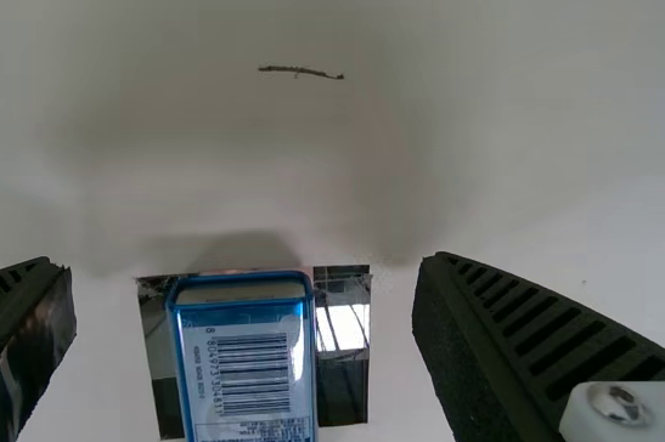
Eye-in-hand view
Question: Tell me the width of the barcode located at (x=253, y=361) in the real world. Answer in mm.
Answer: 18 mm

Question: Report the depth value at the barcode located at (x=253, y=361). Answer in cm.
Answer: 12.7 cm

